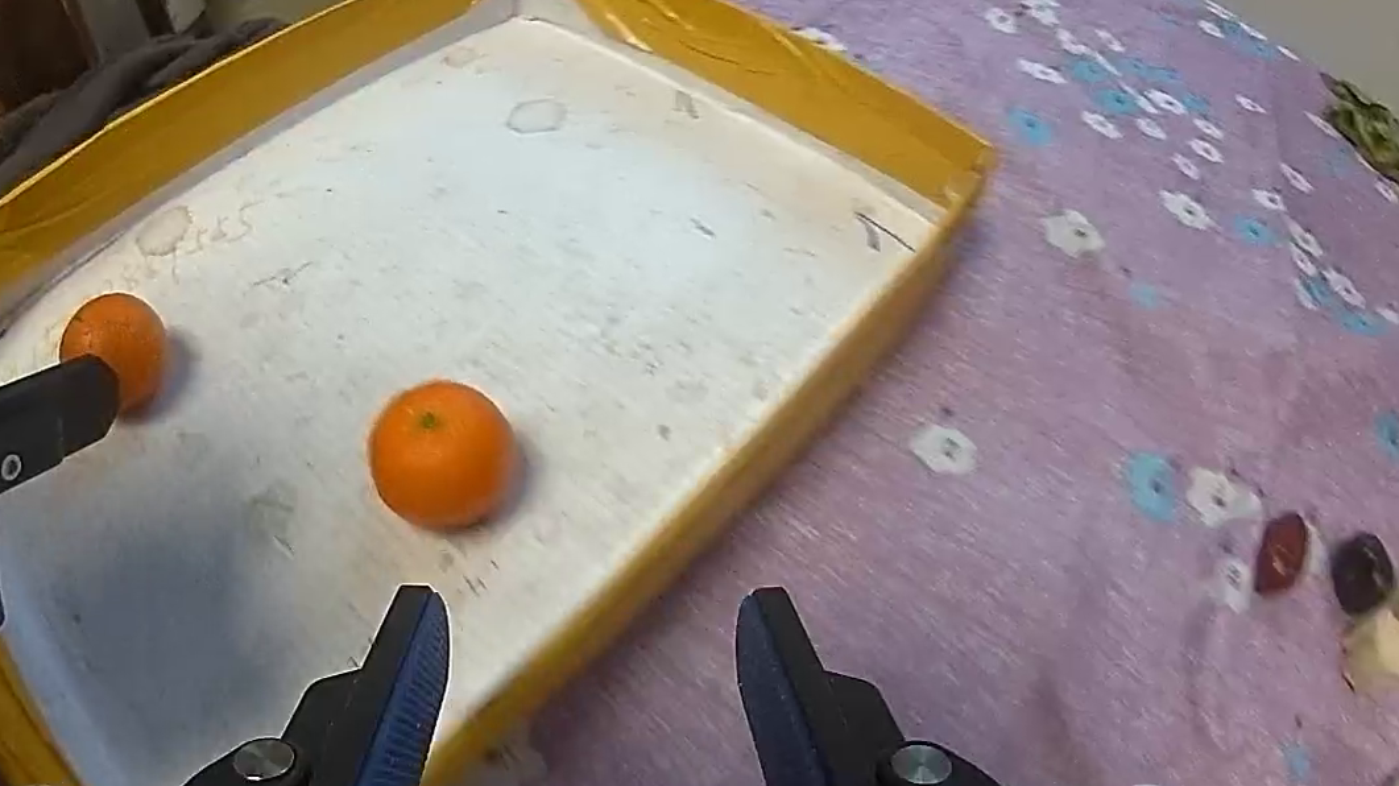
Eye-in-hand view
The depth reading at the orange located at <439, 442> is 0.181 metres.
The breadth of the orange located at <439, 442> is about 0.035 metres.
